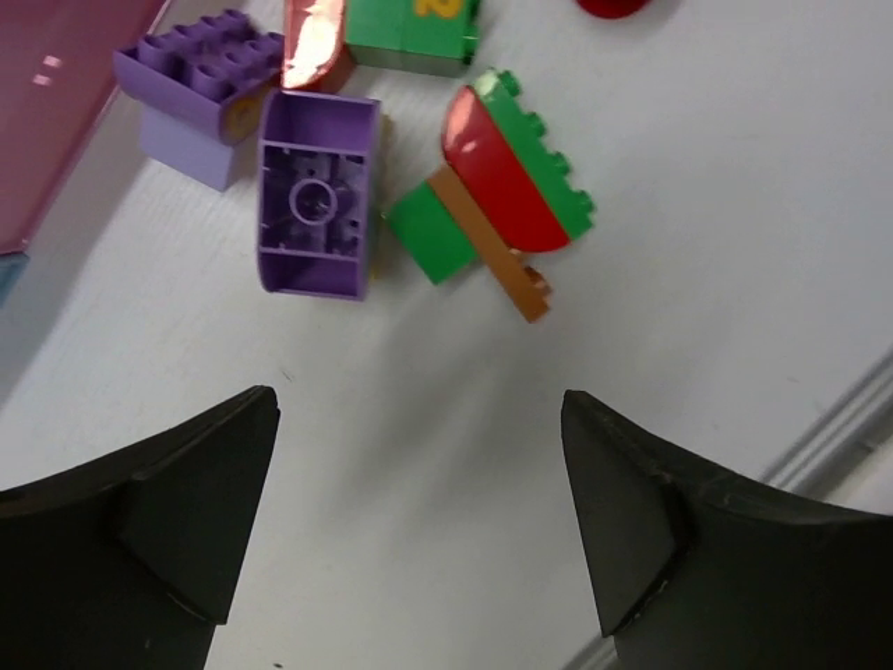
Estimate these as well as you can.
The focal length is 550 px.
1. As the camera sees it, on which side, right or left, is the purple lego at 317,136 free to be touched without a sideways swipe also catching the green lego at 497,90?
Left.
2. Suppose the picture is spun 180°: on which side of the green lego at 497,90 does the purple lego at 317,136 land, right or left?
Right.
